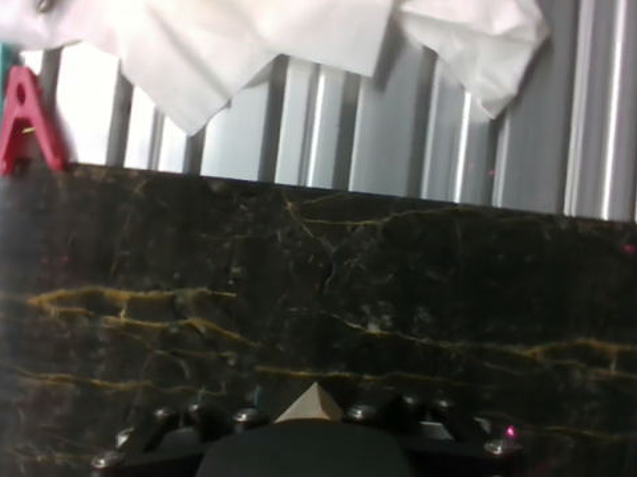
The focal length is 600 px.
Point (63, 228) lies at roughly twelve inches from the camera.
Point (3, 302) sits twelve inches from the camera.
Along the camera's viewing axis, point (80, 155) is twelve inches out.
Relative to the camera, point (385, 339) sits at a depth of twelve inches.
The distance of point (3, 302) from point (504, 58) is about eleven inches.
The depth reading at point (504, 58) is twelve inches.
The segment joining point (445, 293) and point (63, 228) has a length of eight inches.
